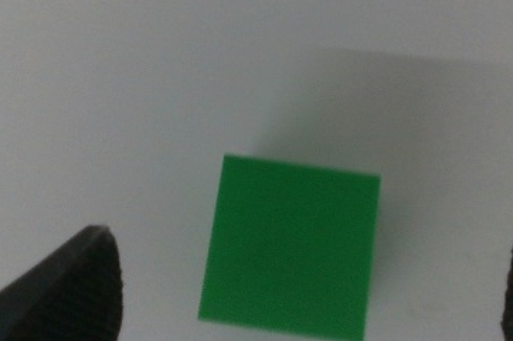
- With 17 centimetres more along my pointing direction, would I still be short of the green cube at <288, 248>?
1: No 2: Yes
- 1
